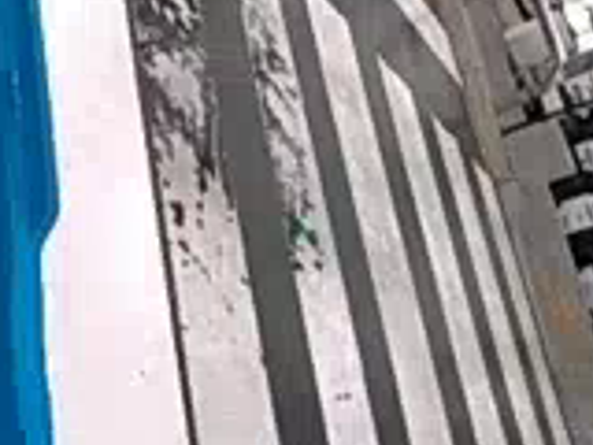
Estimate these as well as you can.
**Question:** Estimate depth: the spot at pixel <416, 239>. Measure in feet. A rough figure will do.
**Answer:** approx. 13 ft

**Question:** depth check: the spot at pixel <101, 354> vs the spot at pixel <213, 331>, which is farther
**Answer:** the spot at pixel <213, 331>

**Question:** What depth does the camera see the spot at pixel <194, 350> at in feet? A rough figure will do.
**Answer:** approx. 6 ft

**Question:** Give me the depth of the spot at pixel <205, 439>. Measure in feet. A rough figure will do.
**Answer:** approx. 6 ft

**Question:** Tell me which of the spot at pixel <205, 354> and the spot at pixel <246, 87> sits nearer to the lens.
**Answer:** the spot at pixel <205, 354>

